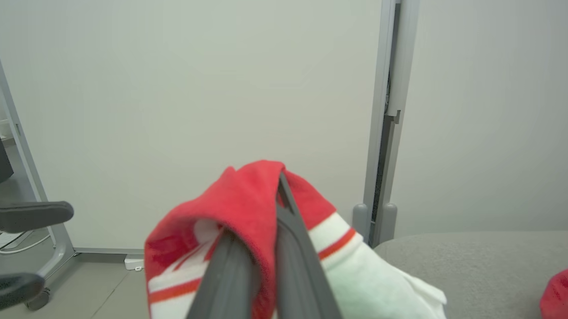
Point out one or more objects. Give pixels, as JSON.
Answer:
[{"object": "red fabric", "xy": [244, 200]}]

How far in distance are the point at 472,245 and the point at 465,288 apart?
10.7 centimetres

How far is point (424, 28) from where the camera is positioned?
0.555m

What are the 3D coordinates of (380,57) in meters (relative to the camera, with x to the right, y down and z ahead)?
(0.218, -0.232, 0.576)

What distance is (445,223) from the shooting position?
73.4cm

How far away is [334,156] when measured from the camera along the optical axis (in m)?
0.659

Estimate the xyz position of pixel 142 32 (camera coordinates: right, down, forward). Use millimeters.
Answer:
(-329, -297, 551)

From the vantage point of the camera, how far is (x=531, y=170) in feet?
2.202

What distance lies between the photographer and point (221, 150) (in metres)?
0.652

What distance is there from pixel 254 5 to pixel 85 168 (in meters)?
0.640

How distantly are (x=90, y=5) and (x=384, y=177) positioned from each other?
2.751 feet

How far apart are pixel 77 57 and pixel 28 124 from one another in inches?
10.34

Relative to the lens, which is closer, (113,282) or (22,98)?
(22,98)

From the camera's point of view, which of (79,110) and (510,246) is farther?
(79,110)

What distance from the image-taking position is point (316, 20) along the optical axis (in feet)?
1.804

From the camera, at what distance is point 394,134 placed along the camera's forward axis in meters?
0.640

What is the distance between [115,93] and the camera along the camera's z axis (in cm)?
59.8

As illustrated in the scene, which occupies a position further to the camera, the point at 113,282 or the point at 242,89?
the point at 113,282
